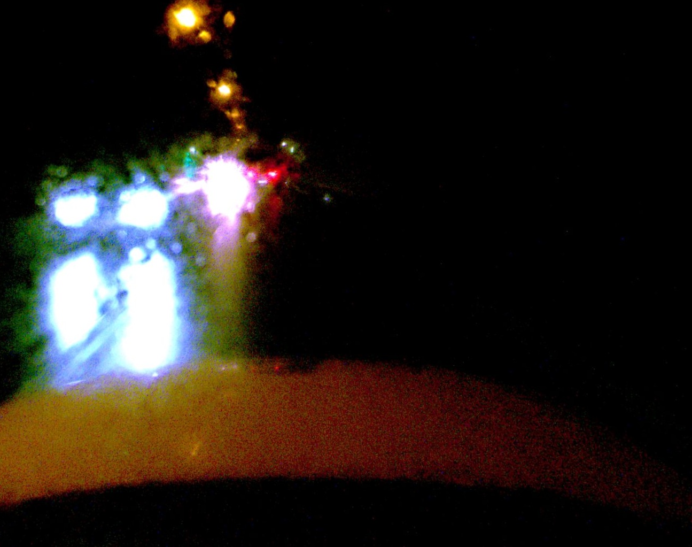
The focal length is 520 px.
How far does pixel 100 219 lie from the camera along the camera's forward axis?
1178 cm

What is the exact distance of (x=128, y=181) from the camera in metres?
11.8

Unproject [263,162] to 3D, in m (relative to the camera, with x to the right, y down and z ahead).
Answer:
(-4.63, -5.97, 28.09)

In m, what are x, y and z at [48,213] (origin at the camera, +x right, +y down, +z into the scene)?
(-8.65, -1.57, 14.01)

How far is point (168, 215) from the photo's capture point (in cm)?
1242

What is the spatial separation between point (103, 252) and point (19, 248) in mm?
2454

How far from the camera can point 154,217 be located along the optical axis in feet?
40.4

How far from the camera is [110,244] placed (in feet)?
39.3

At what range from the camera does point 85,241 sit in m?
11.7

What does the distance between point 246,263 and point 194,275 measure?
96cm

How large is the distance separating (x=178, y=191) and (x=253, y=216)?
16.0m

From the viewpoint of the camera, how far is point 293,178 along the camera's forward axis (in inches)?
1123

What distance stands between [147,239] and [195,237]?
7.03 ft

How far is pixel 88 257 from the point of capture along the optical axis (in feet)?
37.9

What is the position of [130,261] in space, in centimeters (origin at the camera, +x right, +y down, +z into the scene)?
(-519, -21, 1206)

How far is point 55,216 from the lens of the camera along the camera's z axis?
14206 millimetres

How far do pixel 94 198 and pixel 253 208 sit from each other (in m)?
16.8
